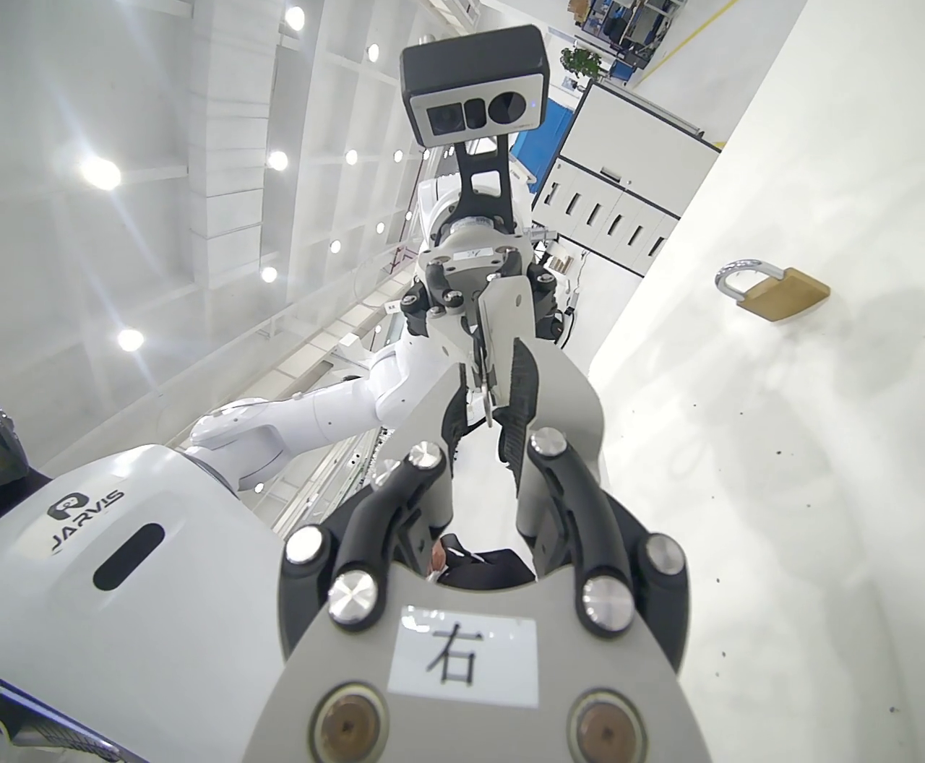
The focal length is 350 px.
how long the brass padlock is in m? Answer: 0.063 m
